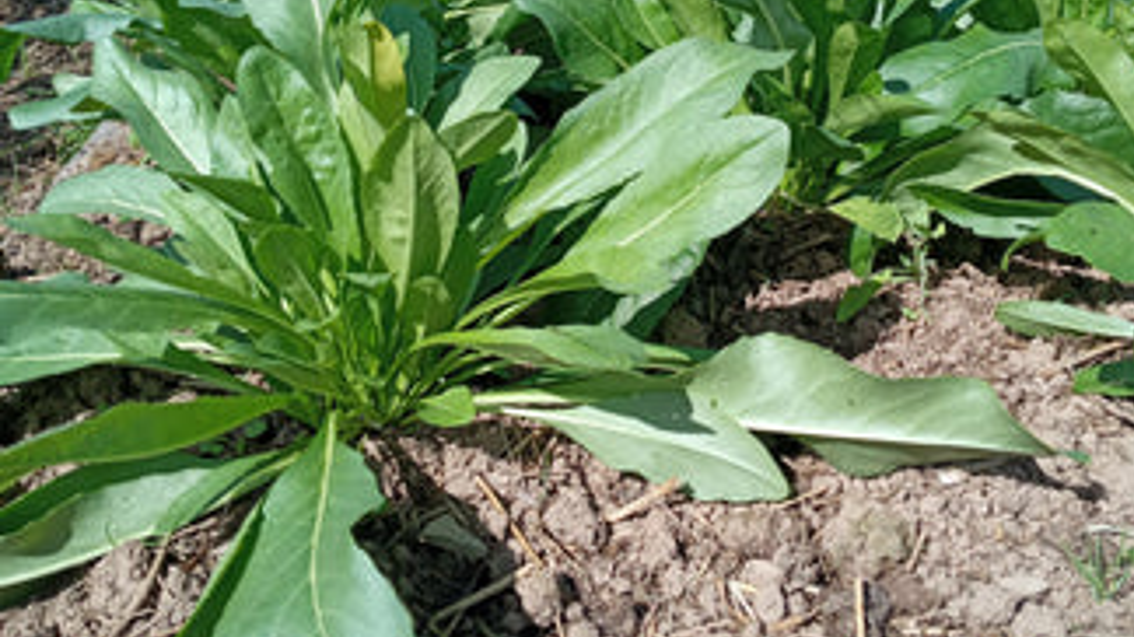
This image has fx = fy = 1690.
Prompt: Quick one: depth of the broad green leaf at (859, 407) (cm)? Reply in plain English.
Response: I'd say 78.2 cm.

